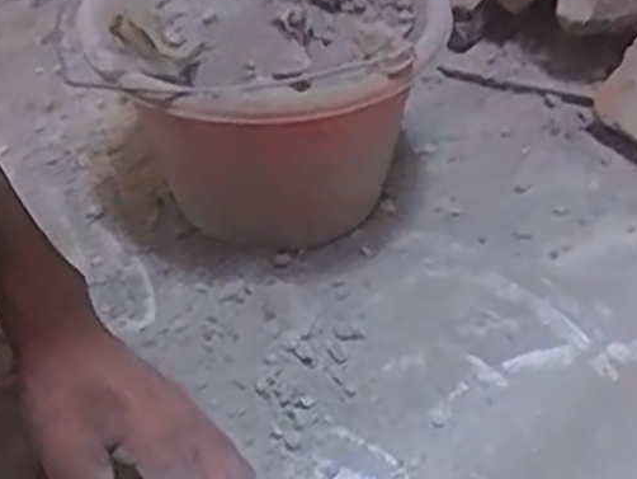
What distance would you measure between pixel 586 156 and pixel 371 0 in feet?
0.72

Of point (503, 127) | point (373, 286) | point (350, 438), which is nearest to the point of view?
point (350, 438)

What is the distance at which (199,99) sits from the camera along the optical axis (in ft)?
1.79

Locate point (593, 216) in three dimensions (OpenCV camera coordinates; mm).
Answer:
(201, -17, 698)

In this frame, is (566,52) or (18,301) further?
(566,52)

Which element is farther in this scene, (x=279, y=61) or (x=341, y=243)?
(x=341, y=243)

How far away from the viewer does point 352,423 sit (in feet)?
1.91

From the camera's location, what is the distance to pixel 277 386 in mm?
586

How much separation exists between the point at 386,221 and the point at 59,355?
320 mm

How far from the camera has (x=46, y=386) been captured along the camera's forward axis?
1.428 feet

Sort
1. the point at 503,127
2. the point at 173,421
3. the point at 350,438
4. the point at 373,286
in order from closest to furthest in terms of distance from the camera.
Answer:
the point at 173,421, the point at 350,438, the point at 373,286, the point at 503,127

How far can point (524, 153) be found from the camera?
75.6 cm

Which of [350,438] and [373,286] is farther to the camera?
[373,286]

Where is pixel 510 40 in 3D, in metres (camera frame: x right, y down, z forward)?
(0.168, -0.174, 0.833)

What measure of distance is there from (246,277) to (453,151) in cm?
21.2

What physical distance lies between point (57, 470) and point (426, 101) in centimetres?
48.5

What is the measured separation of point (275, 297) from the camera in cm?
62.8

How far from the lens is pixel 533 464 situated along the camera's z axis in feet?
1.82

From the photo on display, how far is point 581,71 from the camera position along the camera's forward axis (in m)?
0.81

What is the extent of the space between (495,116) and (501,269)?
0.568 feet

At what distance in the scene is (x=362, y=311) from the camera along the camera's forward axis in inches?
25.10

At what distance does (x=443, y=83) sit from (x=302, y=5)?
0.24 m

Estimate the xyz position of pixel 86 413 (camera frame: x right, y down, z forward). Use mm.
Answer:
(-106, 79, 435)
